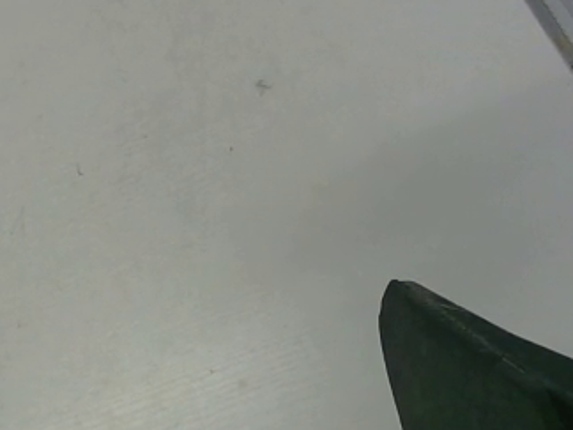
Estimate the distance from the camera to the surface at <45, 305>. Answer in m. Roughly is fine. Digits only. 0.46
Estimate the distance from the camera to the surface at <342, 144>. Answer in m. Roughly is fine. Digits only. 0.47
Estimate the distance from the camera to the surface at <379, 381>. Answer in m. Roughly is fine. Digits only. 0.43
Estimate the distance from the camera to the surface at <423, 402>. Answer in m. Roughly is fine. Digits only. 0.13
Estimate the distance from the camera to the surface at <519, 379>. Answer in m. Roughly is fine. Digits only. 0.09
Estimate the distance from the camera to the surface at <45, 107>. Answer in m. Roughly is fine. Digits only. 0.51
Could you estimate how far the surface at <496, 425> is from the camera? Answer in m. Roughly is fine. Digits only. 0.10
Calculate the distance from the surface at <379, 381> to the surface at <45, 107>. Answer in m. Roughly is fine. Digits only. 0.31
